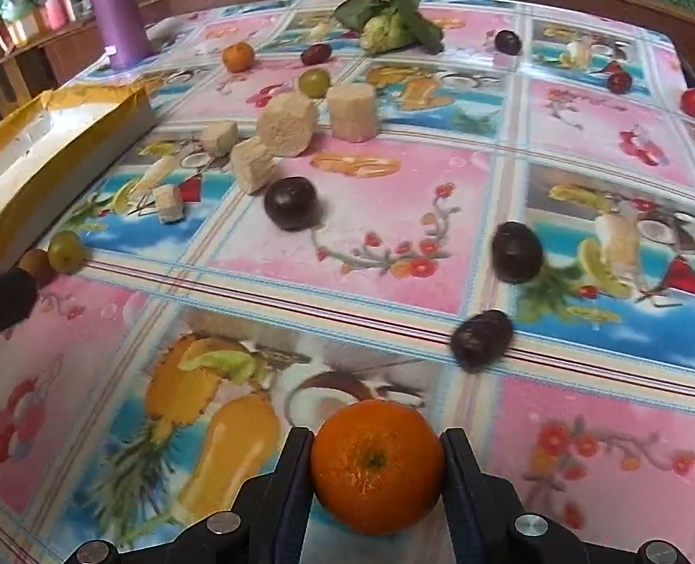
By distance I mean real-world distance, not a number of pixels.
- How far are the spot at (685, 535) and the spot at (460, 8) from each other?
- Around 52.8 cm, point to point.
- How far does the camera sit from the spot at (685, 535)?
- Depth: 10.1 cm.
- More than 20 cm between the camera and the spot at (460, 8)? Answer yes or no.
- Yes
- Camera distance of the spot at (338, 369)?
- Roughly 16.6 cm from the viewpoint.
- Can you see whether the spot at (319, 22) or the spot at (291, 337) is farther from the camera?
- The spot at (319, 22) is further away.
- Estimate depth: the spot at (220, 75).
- About 39.8 cm.
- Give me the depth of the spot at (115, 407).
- 16.3 cm or so.
